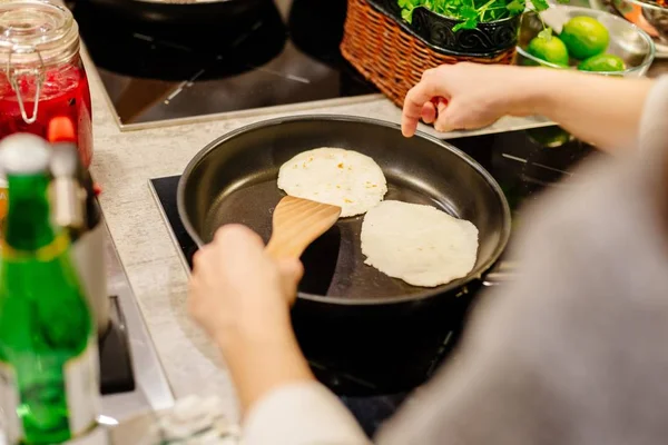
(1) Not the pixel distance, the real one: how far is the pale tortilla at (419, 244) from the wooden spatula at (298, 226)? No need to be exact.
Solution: ~13 centimeters
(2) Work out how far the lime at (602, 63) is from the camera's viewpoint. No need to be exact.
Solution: Approximately 149 centimeters.
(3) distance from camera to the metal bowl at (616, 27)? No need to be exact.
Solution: About 159 centimeters from the camera.
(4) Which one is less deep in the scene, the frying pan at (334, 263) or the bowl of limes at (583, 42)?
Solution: The frying pan is the nearer one.
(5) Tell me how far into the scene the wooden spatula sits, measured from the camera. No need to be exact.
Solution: Approximately 119 centimeters.
